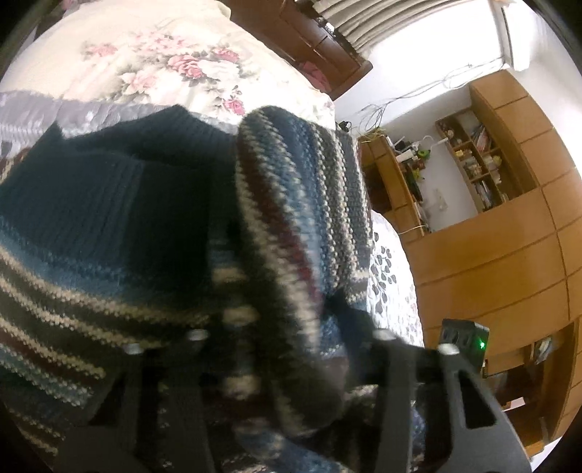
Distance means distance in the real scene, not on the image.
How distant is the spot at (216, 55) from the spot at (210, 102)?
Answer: approx. 0.290 metres
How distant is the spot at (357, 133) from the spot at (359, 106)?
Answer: approx. 0.364 metres
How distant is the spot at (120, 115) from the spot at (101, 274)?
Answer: approx. 0.150 metres
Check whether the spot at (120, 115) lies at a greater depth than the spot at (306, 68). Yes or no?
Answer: no
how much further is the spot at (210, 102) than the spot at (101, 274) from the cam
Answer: approx. 0.439 metres
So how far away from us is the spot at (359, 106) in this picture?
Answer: approx. 1.689 metres
